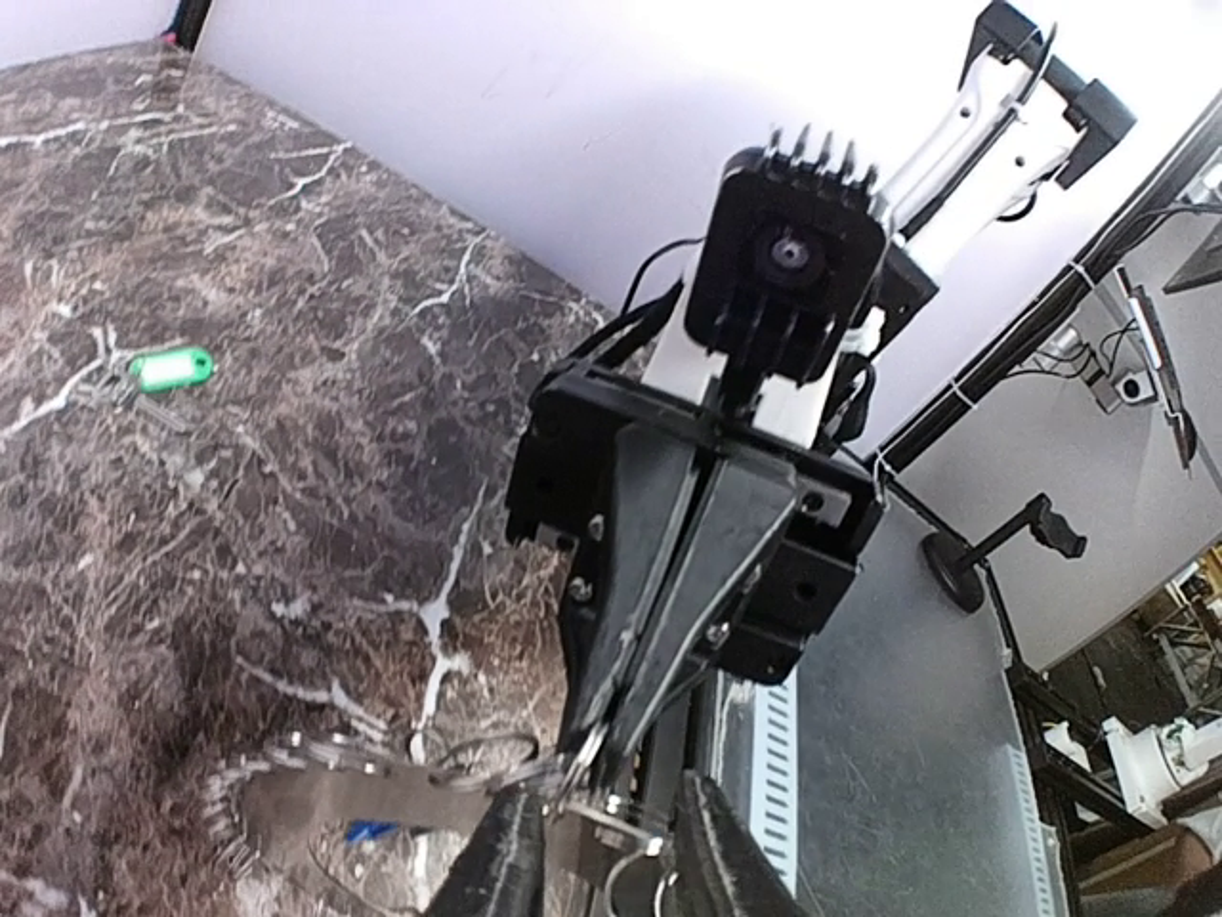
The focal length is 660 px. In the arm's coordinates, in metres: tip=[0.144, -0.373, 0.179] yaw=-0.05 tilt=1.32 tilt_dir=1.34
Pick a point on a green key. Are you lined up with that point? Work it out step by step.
Green key: at (168, 367)
Going straight down, the gripper lands at: (346, 910)
Gap right in the picture ≈ -0.160 m
Gap up in the picture ≈ 0.217 m
Picture right, in the arm's axes = (cos(yaw), sin(yaw)) = (cos(-0.05), sin(-0.05)) = (0.999, -0.050)
Picture up, in the arm's axes = (-sin(yaw), cos(yaw)) = (0.050, 0.999)
Move = gap right · picture right + gap up · picture up = -0.160 · (0.999, -0.050) + 0.217 · (0.050, 0.999) = (-0.149, 0.225) m
Goal = tip + move = (0.144, -0.373) + (-0.149, 0.225) = (-0.005, -0.148) m
Length of the move = √((-0.149)² + 0.225²) = 0.270 m
Lined up (within 0.02 m)? 0.270 ≥ 0.02, so no
